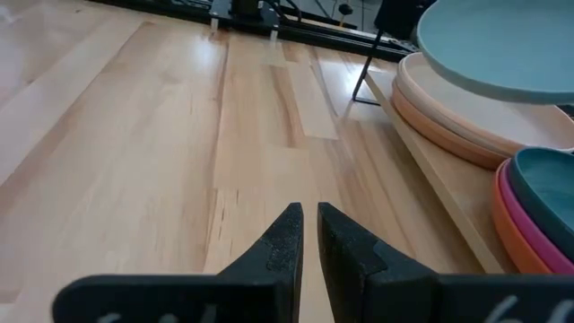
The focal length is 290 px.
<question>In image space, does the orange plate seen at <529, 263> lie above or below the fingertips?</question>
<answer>below</answer>
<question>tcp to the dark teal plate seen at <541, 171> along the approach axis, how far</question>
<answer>approx. 10.8 centimeters</answer>
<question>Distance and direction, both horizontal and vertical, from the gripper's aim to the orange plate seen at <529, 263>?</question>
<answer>right: 12.4 centimeters and down: 5.3 centimeters</answer>
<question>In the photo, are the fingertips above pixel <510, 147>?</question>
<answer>no</answer>
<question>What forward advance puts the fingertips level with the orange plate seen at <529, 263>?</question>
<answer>approx. 3.5 centimeters</answer>
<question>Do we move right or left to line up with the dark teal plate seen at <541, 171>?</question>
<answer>right</answer>
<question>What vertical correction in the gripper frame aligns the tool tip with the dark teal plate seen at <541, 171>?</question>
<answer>down: 2.8 centimeters</answer>
